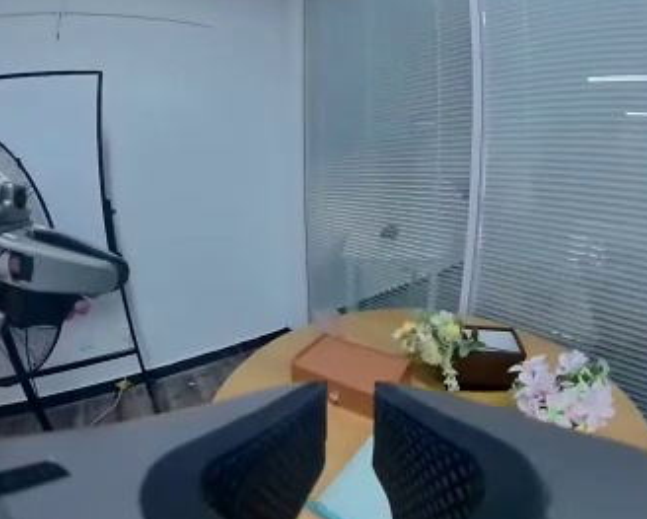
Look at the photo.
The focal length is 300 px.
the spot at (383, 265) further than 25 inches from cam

Yes.

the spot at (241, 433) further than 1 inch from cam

Yes.

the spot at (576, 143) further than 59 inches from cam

No.

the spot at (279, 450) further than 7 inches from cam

No.

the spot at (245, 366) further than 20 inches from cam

Yes.

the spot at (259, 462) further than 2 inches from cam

Yes.

